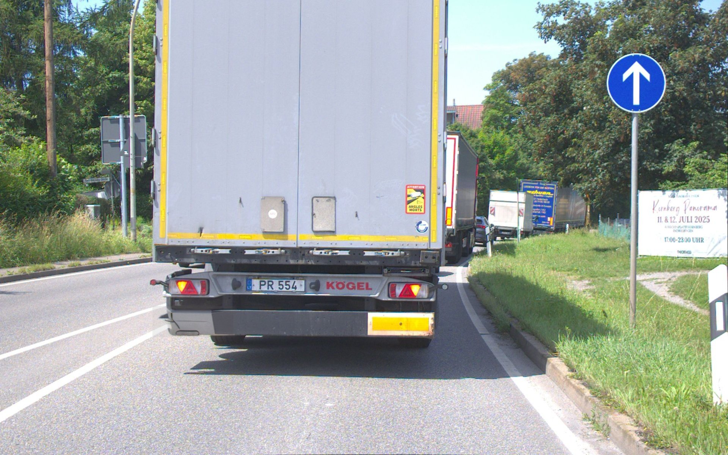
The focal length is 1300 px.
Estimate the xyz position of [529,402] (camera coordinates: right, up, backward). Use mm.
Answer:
(1328, -1406, -10240)

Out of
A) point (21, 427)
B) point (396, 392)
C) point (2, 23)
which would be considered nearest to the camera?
point (21, 427)

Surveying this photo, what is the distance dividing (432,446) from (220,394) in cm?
267

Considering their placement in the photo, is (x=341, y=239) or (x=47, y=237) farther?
(x=47, y=237)

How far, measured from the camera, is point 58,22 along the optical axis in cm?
4351

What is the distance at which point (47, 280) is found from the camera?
24793mm

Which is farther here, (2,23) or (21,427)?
(2,23)

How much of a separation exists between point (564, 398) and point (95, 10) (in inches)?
1502

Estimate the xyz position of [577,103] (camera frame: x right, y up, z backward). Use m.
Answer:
(7.76, 4.28, -46.75)

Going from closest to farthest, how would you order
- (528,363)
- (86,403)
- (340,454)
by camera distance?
(340,454) < (86,403) < (528,363)

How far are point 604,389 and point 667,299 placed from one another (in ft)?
45.5

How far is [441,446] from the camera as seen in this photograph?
8.33 m

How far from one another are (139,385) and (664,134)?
98.1ft

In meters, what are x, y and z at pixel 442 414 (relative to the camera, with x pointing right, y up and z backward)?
(0.60, -1.40, -9.56)

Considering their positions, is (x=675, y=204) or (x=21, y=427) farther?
(x=675, y=204)

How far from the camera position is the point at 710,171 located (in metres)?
34.6

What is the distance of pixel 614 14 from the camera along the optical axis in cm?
4089

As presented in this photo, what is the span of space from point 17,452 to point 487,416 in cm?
337

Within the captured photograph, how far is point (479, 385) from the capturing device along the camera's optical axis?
37.0ft

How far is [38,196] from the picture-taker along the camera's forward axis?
3349 centimetres

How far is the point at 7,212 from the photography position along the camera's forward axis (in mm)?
31486

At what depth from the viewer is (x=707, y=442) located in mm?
7288

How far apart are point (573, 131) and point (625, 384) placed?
3743cm
